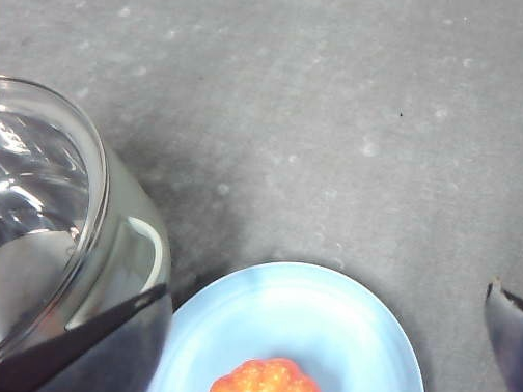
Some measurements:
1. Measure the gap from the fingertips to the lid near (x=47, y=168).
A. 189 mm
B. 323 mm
B
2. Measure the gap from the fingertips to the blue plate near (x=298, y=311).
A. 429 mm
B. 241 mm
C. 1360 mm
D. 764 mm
B
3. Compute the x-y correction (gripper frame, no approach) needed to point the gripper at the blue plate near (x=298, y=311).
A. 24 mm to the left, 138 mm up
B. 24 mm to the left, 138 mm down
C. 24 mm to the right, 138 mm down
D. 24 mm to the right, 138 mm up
B
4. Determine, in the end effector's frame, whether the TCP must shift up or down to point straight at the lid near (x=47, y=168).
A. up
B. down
B
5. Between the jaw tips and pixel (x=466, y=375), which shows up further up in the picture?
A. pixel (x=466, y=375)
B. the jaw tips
B
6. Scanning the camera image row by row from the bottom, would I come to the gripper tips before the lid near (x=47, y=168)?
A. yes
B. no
A
